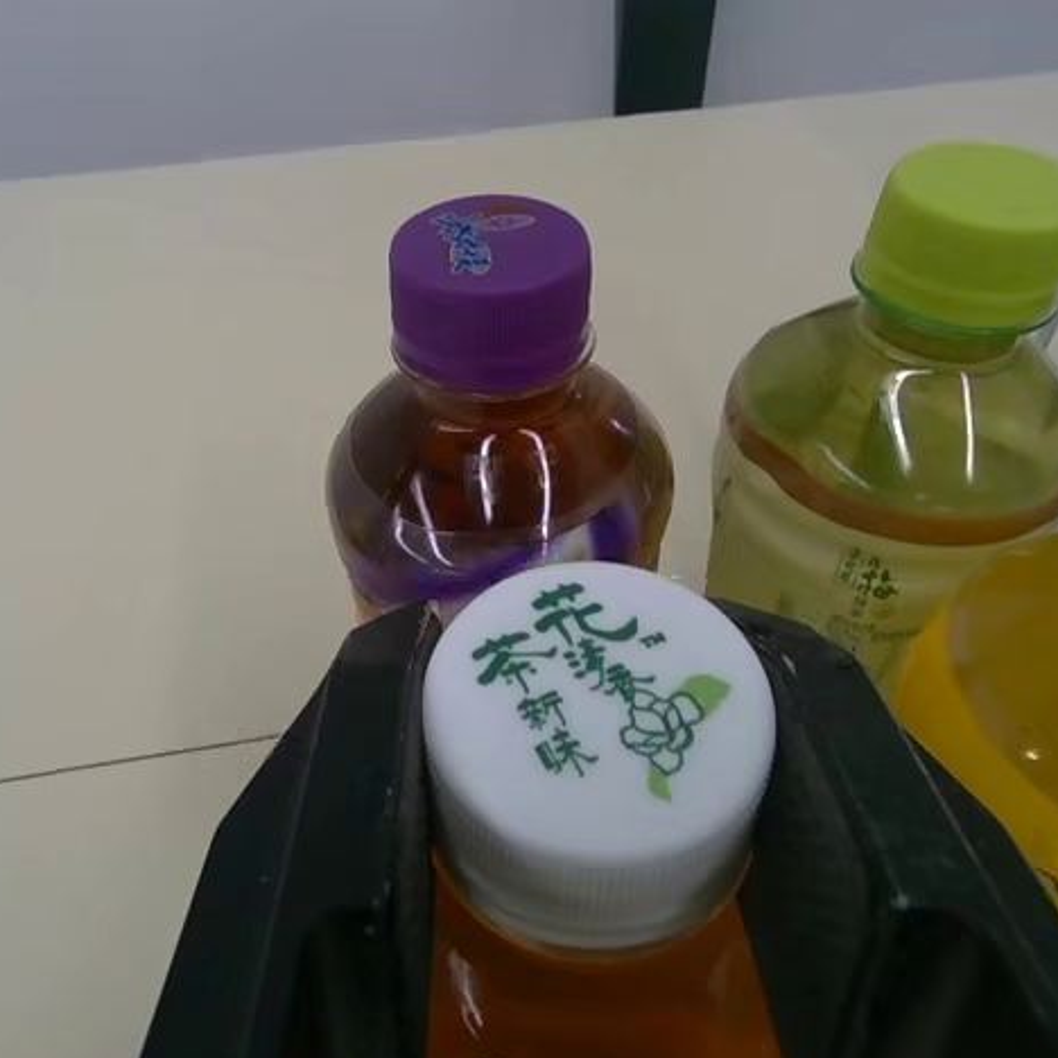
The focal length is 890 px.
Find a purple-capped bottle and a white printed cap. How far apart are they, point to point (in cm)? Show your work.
Purple-capped bottle: at (491, 432), depth: about 13.6 cm
White printed cap: at (597, 733), depth: about 7.3 cm
Gap across the image: about 3.4 cm
Depth gap = 13.6 - 7.3 = 6.3 cm
Distance = sqrt(gap across the image^2 + depth gap^2) = sqrt(3.4^2 + 6.3^2) = 7.2 cm
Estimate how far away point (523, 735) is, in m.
0.07
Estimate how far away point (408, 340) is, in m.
0.13
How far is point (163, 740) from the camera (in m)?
0.25
